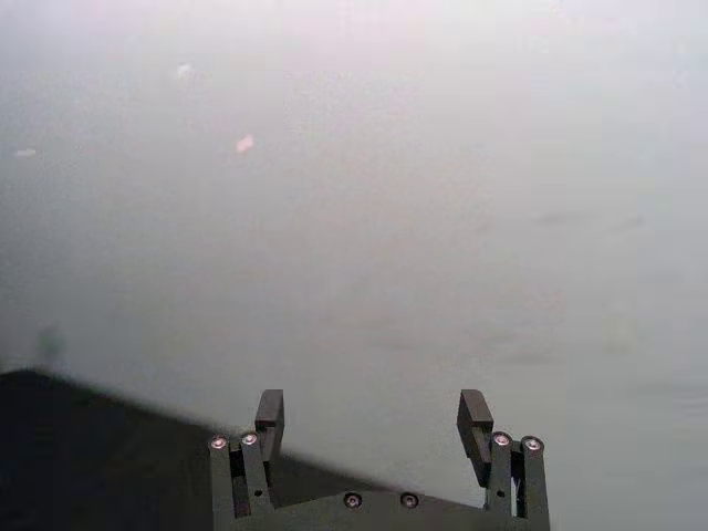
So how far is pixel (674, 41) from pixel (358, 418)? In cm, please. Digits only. 41.5
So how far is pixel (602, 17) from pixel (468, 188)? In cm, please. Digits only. 14.6
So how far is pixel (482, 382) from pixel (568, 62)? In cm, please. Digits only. 26.7
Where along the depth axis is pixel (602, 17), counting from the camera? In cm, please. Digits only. 29.5
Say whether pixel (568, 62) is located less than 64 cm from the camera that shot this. yep
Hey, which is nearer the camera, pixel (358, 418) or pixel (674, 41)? pixel (674, 41)
